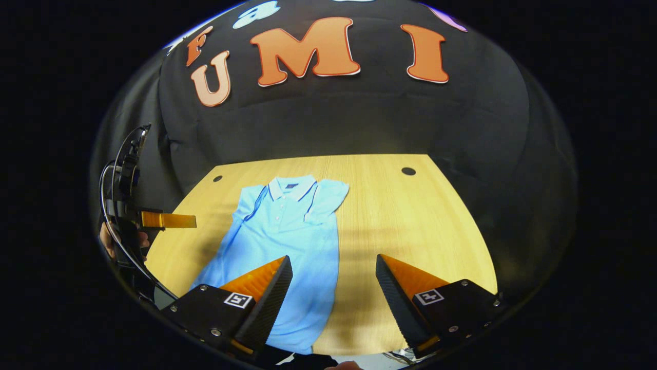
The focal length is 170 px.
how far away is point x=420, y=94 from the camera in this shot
16.0 inches.

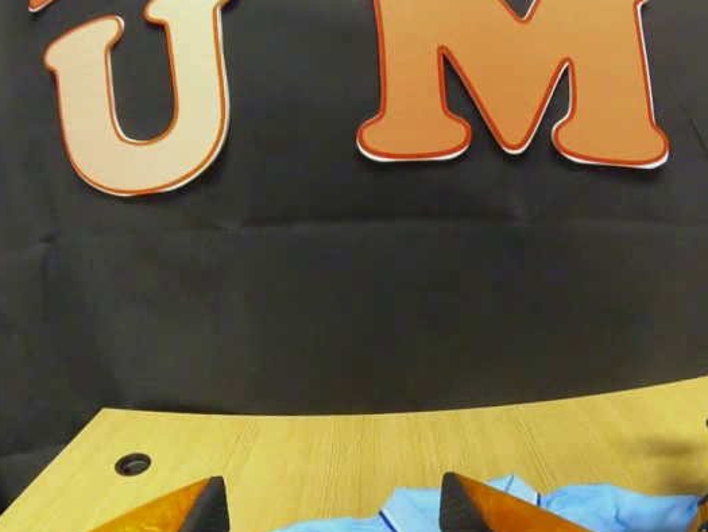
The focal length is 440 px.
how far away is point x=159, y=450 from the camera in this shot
20.3 inches.

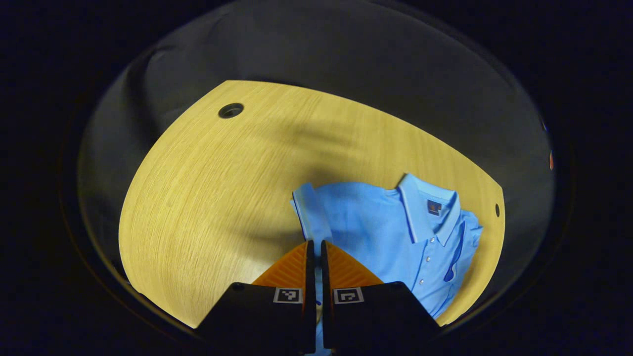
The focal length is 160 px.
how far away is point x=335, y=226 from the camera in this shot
7.2 inches.

